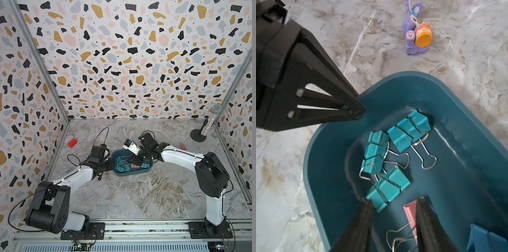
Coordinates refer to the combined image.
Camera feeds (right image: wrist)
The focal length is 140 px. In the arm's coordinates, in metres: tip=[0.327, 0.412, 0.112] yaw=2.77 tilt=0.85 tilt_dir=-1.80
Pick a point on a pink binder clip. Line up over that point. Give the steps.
Pink binder clip: at (410, 209)
Going straight down, the gripper lands at: (406, 196)
Error right in the image ≈ 0.006 m
Error up in the image ≈ -0.012 m
Image right, in the arm's axes = (cos(yaw), sin(yaw)) = (cos(2.77), sin(2.77)) = (-0.932, 0.363)
Image up, in the arm's axes = (-sin(yaw), cos(yaw)) = (-0.363, -0.932)
Move = error right · image right + error up · image up = 0.006 · (-0.932, 0.363) + (-0.012) · (-0.363, -0.932) = (-0.001, 0.013) m
New position = tip + move = (0.327, 0.412) + (-0.001, 0.013) = (0.326, 0.425) m
Distance to move = √((-0.001)² + 0.013²) = 0.013 m
Lined up before the move (within 0.02 m)? 0.013 < 0.02, so yes
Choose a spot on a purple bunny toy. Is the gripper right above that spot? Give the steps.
Purple bunny toy: at (415, 34)
Going straight down, the gripper lands at: (406, 196)
Error right in the image ≈ 0.023 m
Error up in the image ≈ 0.203 m
Image right, in the arm's axes = (cos(yaw), sin(yaw)) = (cos(2.77), sin(2.77)) = (-0.932, 0.363)
Image up, in the arm's axes = (-sin(yaw), cos(yaw)) = (-0.363, -0.932)
Move = error right · image right + error up · image up = 0.023 · (-0.932, 0.363) + 0.203 · (-0.363, -0.932) = (-0.095, -0.181) m
New position = tip + move = (0.327, 0.412) + (-0.095, -0.181) = (0.232, 0.231) m
Distance to move = √((-0.095)² + (-0.181)²) = 0.204 m
Lined up (within 0.02 m)? 0.204 ≥ 0.02, so no
